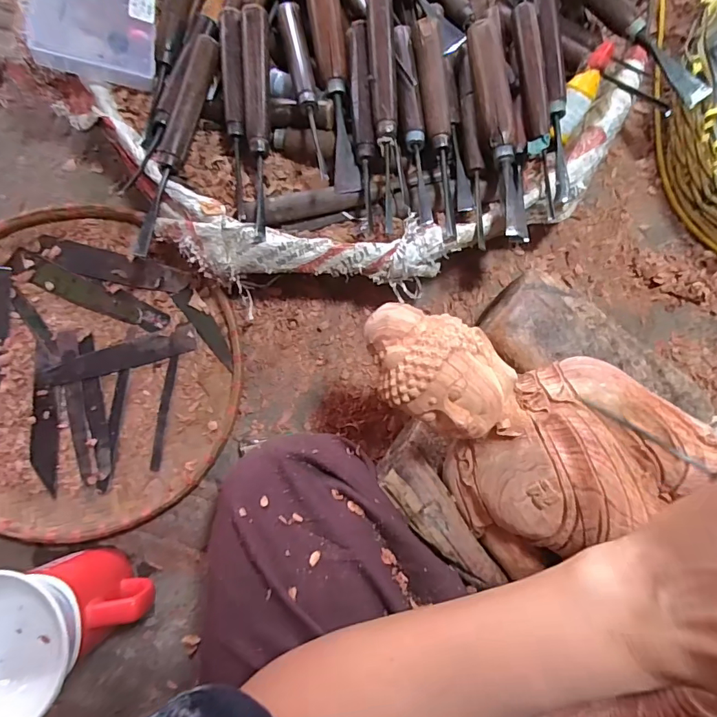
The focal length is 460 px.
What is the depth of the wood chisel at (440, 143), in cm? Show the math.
Opposite edges: (423, 18), (455, 239)
Physical span ≈ 17.9 cm
Span in the image = √((455 - 423)² + (239 - 18)²) = 223 px
Depth = focal length × physical span / span in the image = 460 × 17.9 / 223 = 36.9 cm
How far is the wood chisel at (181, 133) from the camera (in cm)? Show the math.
Opposite edges: (211, 37), (136, 258)
Physical span ≈ 19.1 cm
Span in the image = √((211 - 136)² + (258 - 37)²) = 233 px
Depth = focal length × physical span / span in the image = 460 × 19.1 / 233 = 37.7 cm
